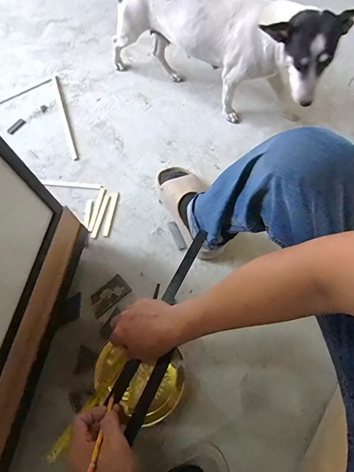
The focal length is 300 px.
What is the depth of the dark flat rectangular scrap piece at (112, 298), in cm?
80.2
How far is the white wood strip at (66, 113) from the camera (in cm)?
103.8
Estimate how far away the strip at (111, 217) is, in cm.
89.6
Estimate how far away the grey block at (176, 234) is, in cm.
85.1
